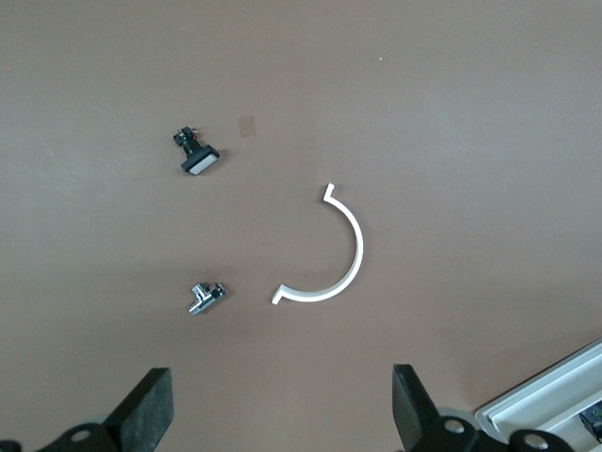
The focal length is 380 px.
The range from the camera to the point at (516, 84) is 21 inches.
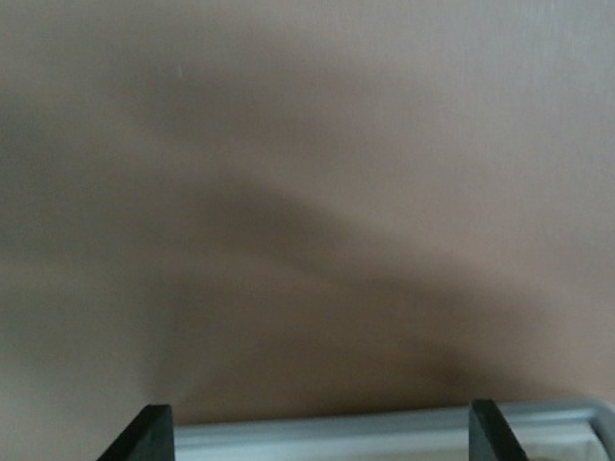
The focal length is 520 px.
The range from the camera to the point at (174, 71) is 10 inches.
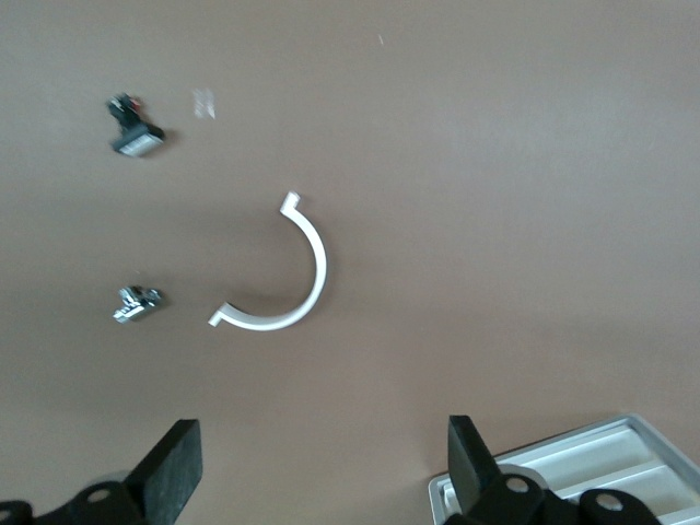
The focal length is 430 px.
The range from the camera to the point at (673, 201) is 19 inches.
